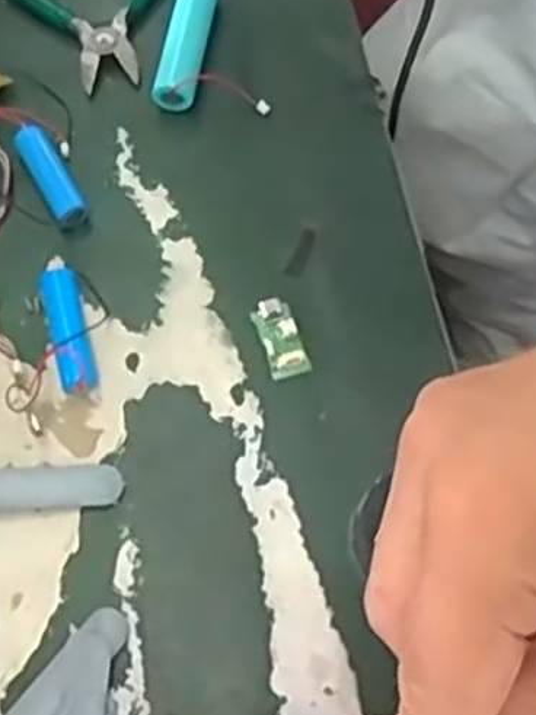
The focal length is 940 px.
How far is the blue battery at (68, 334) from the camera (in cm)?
37.0
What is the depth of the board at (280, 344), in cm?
36.4
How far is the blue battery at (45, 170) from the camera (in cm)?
40.5
